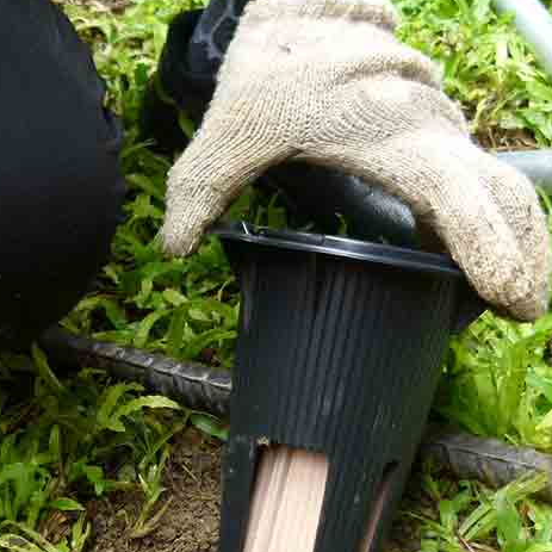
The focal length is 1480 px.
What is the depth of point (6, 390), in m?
0.84
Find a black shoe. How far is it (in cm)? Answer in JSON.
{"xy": [291, 178], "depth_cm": 89.3}
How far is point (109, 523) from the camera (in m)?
0.79
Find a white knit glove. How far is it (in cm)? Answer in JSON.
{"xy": [363, 134], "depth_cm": 70.9}
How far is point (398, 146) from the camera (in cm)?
70.3
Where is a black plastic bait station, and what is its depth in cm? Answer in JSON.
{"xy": [330, 407], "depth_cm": 68.0}
